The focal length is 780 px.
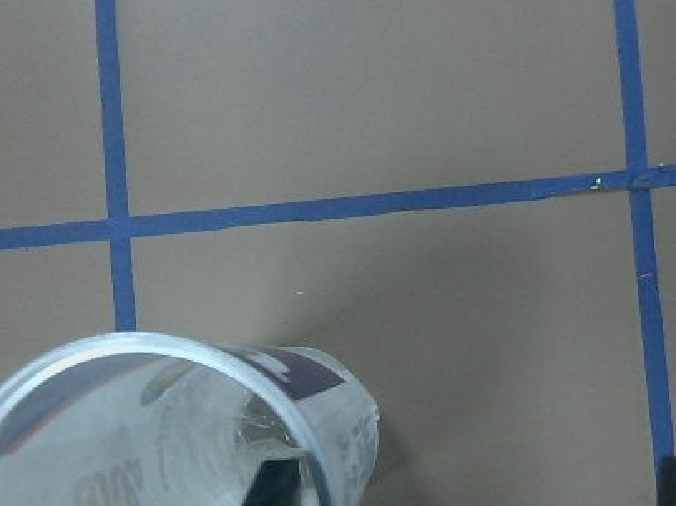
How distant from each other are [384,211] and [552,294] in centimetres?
8.6

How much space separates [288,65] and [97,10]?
0.309 feet

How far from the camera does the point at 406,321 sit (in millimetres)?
353

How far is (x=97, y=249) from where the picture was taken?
1.228ft

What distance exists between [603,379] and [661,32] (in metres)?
0.163

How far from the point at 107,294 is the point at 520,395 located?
19.5 cm

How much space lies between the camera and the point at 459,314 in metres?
0.350

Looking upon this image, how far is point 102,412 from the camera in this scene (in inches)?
8.08

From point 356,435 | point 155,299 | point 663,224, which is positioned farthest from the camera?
point 155,299

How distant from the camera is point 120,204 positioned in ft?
1.232

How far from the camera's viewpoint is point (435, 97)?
363 millimetres

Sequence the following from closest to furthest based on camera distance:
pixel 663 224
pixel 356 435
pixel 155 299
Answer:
pixel 356 435 → pixel 663 224 → pixel 155 299

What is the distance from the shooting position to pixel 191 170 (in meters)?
0.373

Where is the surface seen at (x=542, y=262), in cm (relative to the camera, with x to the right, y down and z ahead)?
(9.3, 0.4, 34.8)

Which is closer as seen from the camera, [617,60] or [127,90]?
[617,60]

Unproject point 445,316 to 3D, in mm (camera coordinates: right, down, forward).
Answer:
(49, 29, 351)

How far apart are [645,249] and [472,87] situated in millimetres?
109

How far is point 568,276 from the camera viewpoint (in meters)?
0.346

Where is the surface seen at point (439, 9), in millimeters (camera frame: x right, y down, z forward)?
(47, -114, 368)

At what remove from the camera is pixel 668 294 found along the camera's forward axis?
0.339m

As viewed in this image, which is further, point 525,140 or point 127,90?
point 127,90

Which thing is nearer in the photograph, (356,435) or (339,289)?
(356,435)

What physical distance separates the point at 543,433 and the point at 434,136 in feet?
0.476
